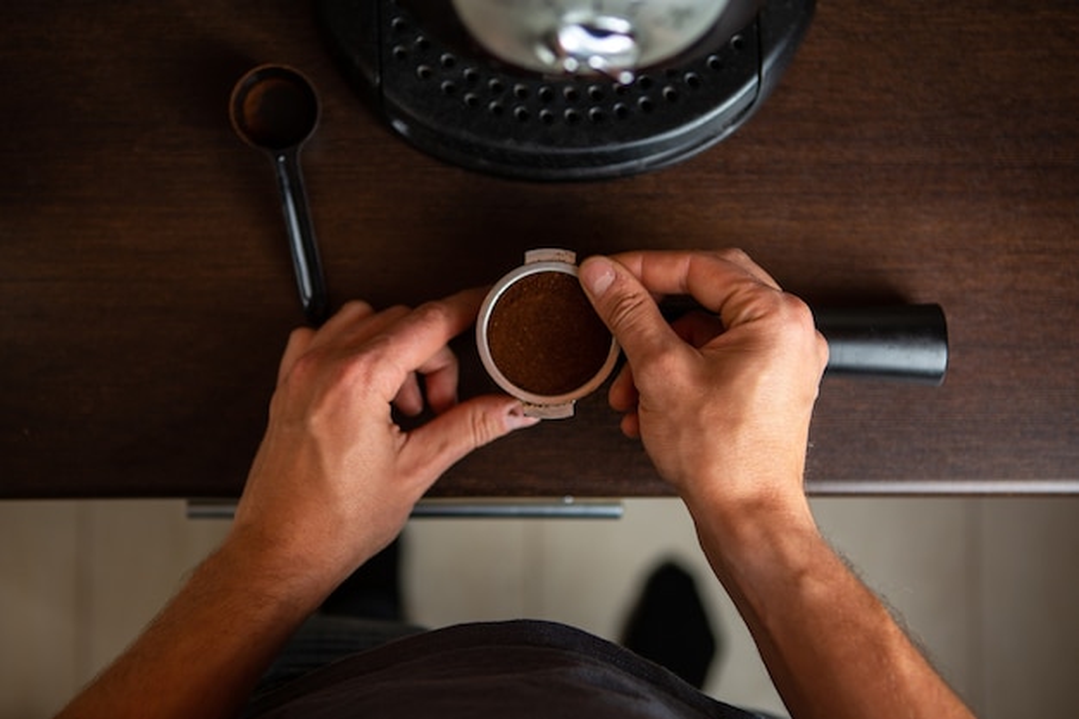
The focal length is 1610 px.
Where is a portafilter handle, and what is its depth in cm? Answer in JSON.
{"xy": [874, 342], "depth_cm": 75.1}
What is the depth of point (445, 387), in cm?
77.8
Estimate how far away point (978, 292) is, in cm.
78.3
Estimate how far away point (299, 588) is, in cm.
75.6
